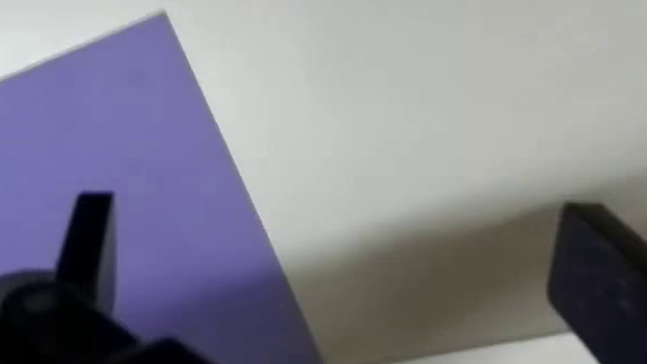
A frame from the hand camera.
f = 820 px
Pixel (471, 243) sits 58.4 centimetres from the camera.
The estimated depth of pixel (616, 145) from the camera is 58.1 centimetres.
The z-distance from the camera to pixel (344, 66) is 50.8 centimetres.
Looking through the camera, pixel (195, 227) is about 53.1 centimetres away.
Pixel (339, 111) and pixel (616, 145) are 19.2 centimetres apart.
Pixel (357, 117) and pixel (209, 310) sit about 16.5 centimetres from each other.
